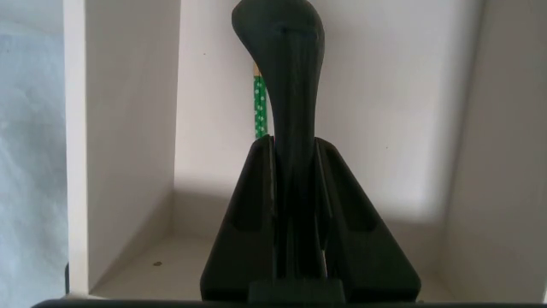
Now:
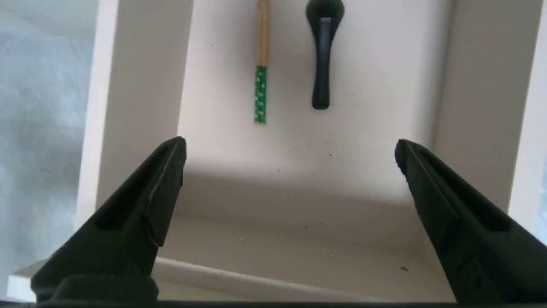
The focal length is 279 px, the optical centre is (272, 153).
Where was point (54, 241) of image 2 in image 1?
hidden
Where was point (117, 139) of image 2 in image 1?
[103, 183]
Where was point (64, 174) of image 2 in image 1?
hidden
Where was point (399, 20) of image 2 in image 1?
[416, 16]
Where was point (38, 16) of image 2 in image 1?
[27, 21]
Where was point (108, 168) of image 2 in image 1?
[96, 215]
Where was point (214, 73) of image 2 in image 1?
[208, 85]
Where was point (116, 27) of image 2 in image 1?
[87, 64]
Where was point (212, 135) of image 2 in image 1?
[211, 153]
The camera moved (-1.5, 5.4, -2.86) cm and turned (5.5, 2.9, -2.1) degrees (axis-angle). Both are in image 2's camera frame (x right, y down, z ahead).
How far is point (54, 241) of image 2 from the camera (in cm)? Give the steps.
Match in image 1: hidden, so can't triangulate
Depth: about 82.1 cm
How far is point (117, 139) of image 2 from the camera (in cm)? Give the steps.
Match in image 1: (103, 183)
Lens distortion: small
Corrected for the turn = (103, 183) rotated by (-5.5, -2.9, 2.1) degrees = (79, 205)
Parallax in y = 205 - 139 = 66 px
Pixels from centre = 205 - 153 = 52 px
Depth = (focal length * move down - pixels from centre * move ahead) / parallax = (279 * 5.4 - 52 * (-2.86)) / 66 = (1506.6 - (-148.72)) / 66 = 1655.32 / 66 = 25.1 cm
